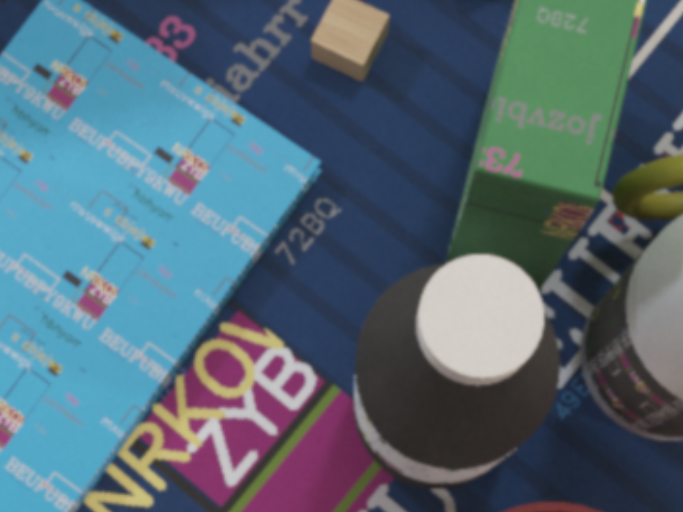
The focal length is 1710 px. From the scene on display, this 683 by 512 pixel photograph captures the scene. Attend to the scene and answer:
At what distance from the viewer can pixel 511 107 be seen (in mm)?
494

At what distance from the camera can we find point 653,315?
1.701 ft

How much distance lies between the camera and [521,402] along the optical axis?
485 mm

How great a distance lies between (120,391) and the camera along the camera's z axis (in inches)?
24.89

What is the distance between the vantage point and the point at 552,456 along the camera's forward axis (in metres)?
0.643

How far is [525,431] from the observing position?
1.645 feet

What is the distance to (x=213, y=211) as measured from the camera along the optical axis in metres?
0.644

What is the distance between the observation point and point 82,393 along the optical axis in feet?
2.073
